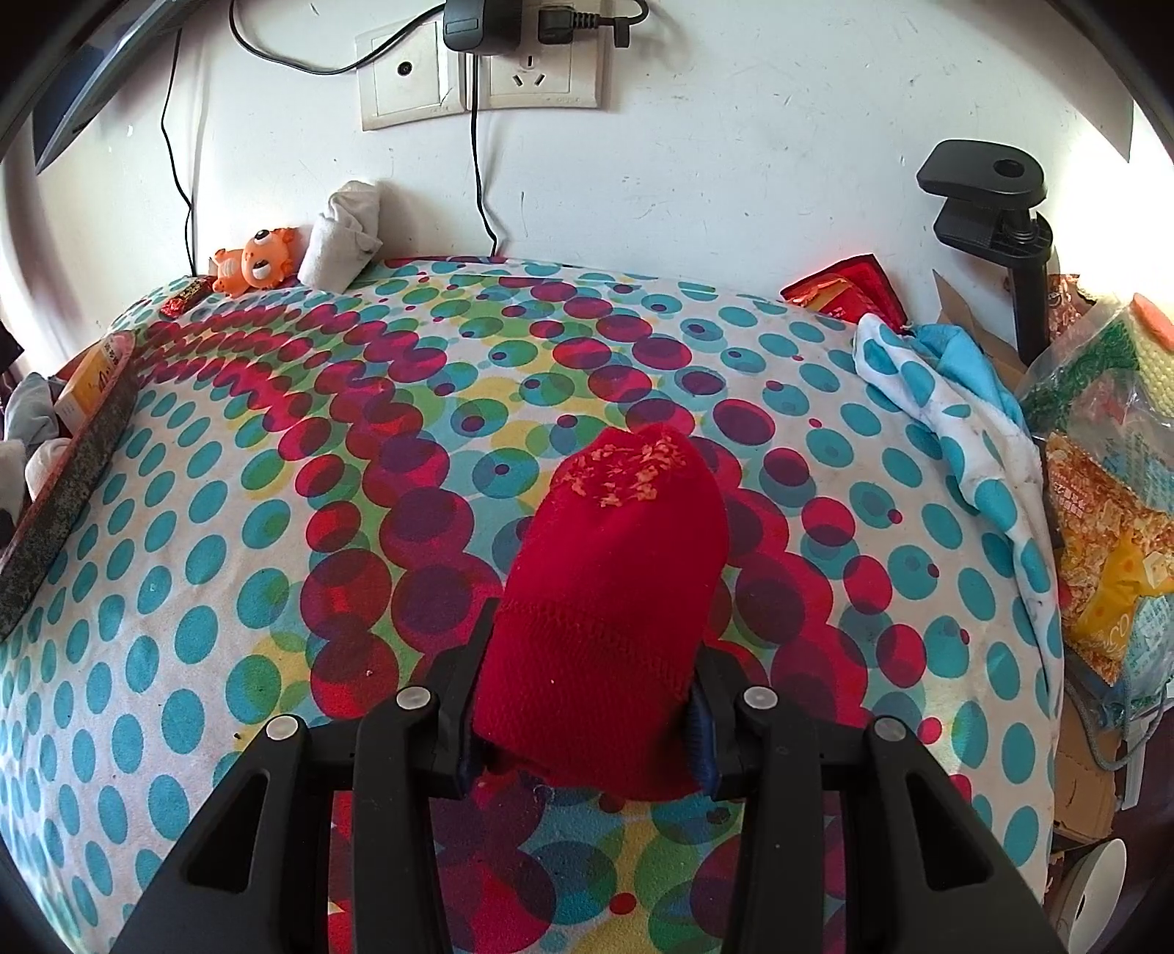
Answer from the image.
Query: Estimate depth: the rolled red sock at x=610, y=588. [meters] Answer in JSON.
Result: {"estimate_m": 0.084}
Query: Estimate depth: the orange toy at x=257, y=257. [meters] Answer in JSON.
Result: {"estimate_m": 0.266}
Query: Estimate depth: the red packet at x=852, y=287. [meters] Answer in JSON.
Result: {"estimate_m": 0.232}
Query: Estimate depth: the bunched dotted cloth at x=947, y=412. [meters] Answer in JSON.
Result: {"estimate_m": 0.158}
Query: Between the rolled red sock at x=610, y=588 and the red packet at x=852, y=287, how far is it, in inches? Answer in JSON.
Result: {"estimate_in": 10.7}
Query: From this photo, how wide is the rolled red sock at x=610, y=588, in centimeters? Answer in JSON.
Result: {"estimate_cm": 4.5}
